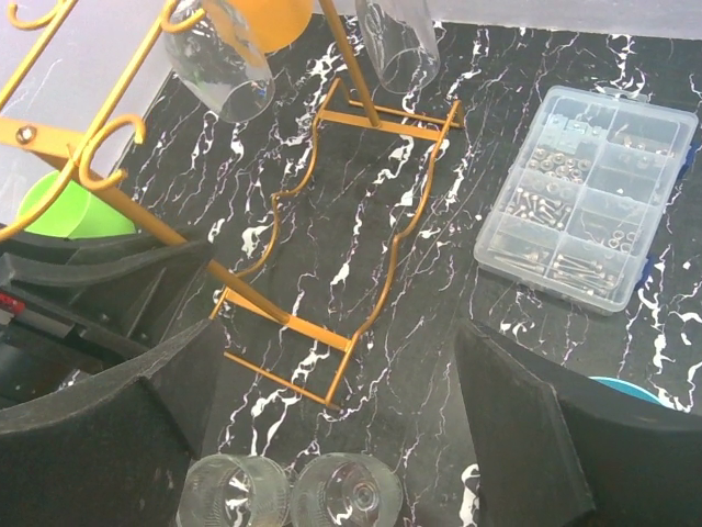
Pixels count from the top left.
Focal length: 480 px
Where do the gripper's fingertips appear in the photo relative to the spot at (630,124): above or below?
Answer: In the photo, the gripper's fingertips are below the spot at (630,124).
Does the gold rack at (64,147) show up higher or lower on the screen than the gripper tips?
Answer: In the picture, the gold rack at (64,147) appears higher than the gripper tips.
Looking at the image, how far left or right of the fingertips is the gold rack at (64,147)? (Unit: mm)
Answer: I need to move sideways to line up with the gold rack at (64,147), and the move is 108 millimeters left.
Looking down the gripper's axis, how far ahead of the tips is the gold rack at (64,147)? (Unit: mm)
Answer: The approach depth from the fingertips to the gold rack at (64,147) is about 85 millimeters.
